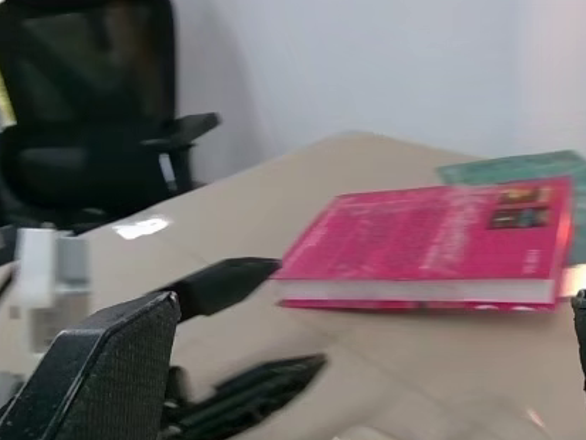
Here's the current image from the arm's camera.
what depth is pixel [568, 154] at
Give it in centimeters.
approx. 64.5 cm
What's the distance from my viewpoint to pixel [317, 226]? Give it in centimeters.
approx. 55.7 cm
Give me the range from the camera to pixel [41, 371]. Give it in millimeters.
approx. 70 mm
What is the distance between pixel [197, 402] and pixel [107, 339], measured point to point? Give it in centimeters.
approx. 21.0 cm
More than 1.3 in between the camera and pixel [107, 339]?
yes
